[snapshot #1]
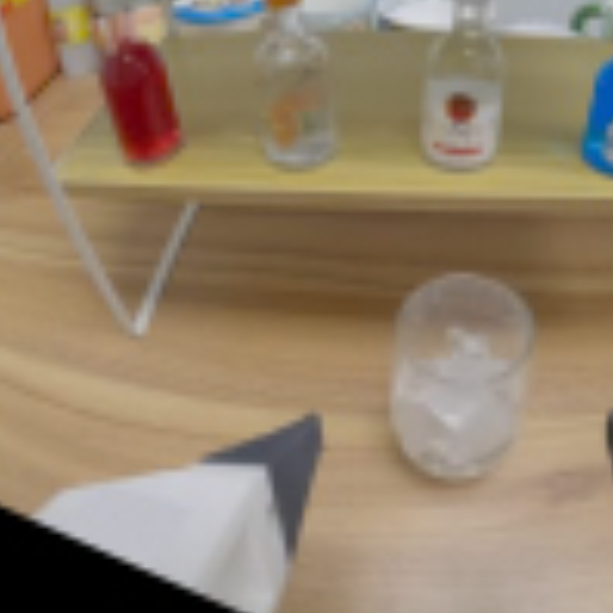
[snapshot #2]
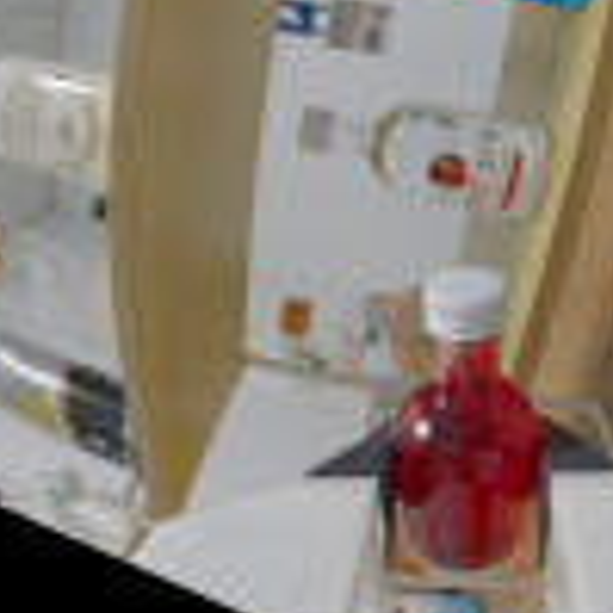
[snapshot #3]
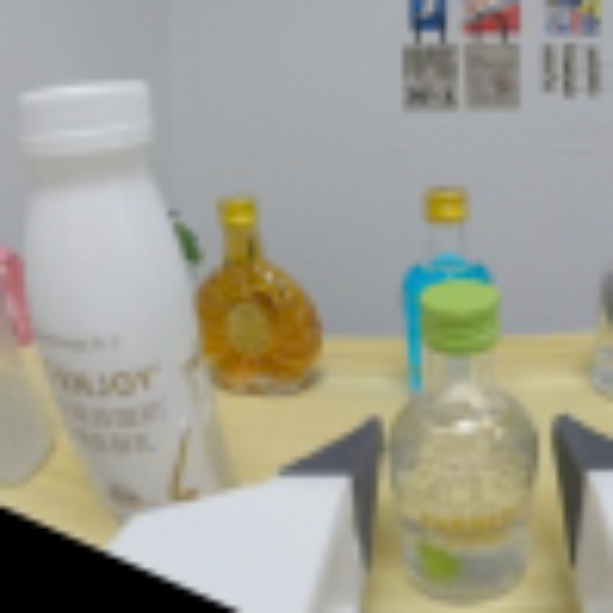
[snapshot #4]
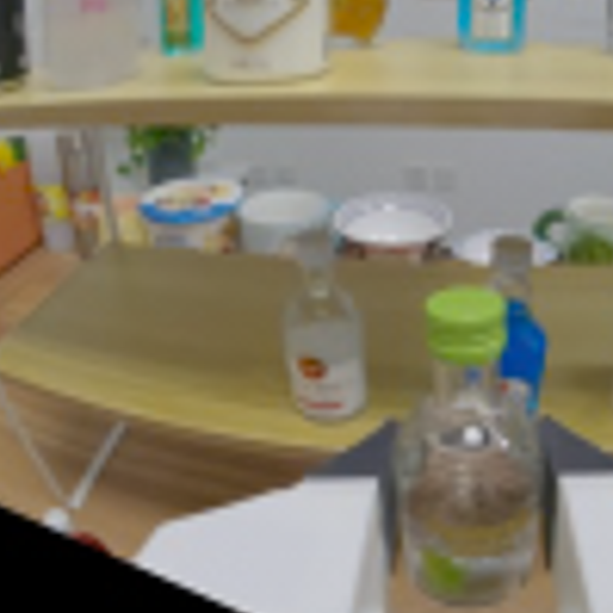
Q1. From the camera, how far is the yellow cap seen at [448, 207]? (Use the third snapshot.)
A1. 8.2 in.

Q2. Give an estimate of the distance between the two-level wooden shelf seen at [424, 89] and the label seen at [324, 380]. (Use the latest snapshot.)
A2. 5.7 in.

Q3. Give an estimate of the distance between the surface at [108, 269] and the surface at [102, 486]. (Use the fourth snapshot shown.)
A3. 7.6 in.

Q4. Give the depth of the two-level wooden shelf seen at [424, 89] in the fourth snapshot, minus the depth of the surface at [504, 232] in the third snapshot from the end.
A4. -3.5 in.

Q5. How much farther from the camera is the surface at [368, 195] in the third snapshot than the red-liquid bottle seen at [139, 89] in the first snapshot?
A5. 66.0 in.

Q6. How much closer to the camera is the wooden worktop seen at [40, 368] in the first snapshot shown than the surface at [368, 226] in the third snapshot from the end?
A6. 67.2 in.

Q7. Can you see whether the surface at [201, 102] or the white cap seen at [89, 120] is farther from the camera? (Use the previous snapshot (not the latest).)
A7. The surface at [201, 102].

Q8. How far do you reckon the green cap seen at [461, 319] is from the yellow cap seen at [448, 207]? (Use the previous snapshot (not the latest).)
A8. 4.2 in.

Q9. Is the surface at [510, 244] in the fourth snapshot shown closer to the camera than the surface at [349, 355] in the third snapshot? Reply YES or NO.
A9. YES.

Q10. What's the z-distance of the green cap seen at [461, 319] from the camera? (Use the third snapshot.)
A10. 4.5 in.

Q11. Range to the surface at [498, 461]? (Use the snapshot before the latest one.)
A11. 4.8 in.

